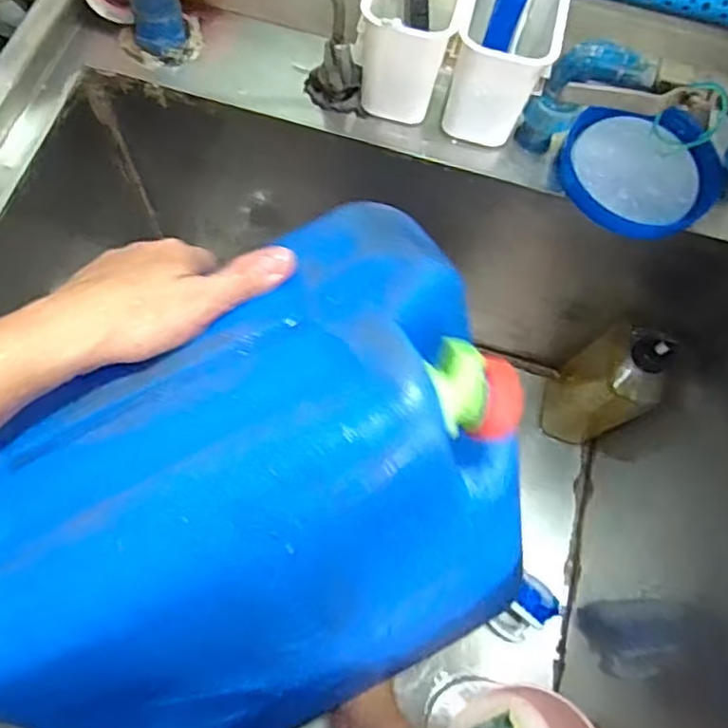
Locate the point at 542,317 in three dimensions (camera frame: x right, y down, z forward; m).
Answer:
(0.239, -0.066, 0.894)

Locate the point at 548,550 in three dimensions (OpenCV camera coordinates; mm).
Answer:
(232, 232, 879)

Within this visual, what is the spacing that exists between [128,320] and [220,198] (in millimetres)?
734

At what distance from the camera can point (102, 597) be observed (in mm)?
288

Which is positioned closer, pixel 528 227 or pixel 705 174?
pixel 705 174

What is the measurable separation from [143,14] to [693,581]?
82.0cm

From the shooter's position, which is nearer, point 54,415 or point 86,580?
point 86,580

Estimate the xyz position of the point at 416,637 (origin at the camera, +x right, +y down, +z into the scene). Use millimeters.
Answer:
(36, 193, 501)

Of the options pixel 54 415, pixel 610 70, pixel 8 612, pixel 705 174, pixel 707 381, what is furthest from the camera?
pixel 707 381

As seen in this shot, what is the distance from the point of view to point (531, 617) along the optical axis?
2.554 feet

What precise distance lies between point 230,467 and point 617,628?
68.2 centimetres

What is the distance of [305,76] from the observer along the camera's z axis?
0.560 m

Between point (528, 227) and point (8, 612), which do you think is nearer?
point (8, 612)

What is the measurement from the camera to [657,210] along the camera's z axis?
1.737 ft

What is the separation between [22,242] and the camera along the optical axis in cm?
57.1

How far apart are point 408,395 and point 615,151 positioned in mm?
351

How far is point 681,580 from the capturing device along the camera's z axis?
808mm

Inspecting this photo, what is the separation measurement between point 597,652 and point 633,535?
5.58 inches

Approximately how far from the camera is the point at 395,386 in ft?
1.017

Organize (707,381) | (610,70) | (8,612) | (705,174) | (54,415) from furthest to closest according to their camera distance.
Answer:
(707,381)
(705,174)
(610,70)
(54,415)
(8,612)

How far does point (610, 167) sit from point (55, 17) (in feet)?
1.605

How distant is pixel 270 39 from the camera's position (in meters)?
0.570

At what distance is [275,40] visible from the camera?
1.871ft
